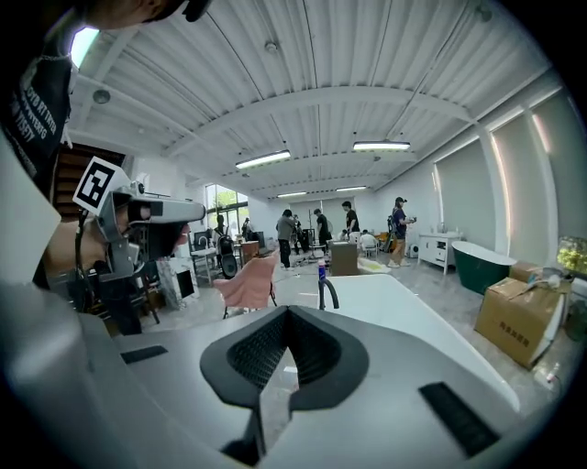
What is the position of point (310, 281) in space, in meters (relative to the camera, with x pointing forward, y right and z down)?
(2.720, 0.387, 0.898)

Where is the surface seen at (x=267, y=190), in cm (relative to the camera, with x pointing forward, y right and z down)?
(497.4, -90.4, -179.3)

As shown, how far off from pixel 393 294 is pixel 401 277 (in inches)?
73.73

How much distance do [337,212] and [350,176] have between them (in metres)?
1.42

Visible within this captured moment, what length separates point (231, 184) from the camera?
4102 mm

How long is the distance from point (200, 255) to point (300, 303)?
2247 mm

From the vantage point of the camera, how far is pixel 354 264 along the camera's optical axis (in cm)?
233.0

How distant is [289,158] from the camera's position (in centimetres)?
317.9

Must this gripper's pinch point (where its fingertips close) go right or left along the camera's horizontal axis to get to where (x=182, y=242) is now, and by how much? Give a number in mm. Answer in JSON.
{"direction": "left", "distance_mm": 177}

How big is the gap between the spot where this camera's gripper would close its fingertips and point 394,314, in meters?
1.36

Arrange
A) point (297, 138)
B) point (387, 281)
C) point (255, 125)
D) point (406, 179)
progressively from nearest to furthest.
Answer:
point (387, 281), point (255, 125), point (297, 138), point (406, 179)

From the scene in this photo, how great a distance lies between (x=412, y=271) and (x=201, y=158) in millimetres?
5275

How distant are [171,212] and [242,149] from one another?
122.83 inches

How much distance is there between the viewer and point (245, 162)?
8.268 ft

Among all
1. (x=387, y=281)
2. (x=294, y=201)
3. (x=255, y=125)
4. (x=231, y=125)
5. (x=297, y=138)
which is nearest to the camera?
(x=387, y=281)

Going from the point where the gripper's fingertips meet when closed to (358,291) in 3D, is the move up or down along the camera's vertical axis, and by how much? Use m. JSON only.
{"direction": "down", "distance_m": 0.484}

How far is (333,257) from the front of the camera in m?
2.42

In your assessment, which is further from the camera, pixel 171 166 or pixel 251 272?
pixel 171 166

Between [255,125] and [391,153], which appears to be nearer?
[255,125]

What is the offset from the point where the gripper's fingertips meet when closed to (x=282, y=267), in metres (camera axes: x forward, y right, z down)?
(3.853, -0.241, 0.804)

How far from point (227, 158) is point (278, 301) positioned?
3194mm

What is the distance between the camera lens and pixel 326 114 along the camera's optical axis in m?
1.71

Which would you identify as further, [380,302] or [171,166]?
[171,166]

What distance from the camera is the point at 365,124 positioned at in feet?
6.10

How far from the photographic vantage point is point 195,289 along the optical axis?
2.03m

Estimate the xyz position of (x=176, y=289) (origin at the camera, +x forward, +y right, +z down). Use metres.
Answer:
(1.666, -1.746, 0.795)

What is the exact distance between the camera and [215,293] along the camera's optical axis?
2.31m
